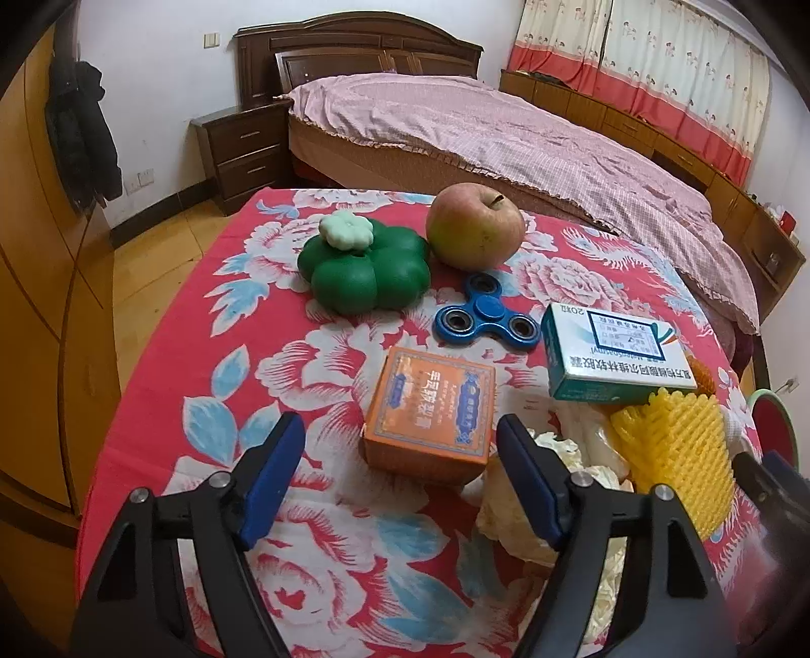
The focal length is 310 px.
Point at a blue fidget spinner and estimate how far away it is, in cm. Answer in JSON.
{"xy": [486, 313], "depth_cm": 19.7}
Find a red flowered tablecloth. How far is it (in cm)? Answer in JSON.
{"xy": [203, 354], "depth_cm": 17.3}
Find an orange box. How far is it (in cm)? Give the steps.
Pixel: (431, 405)
Opposite edges: (370, 404), (493, 431)
Apparent span = sqrt((493 - 370)**2 + (431 - 404)**2) = 126 px
Physical span ~ 4.8 cm
Depth = focal length * physical span / apparent span = 310 * 4.8 / 126 = 11.8 cm
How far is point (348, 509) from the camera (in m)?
0.13
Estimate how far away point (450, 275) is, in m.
0.23
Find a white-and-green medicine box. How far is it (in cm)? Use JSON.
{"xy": [613, 348], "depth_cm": 12.6}
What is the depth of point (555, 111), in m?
2.12
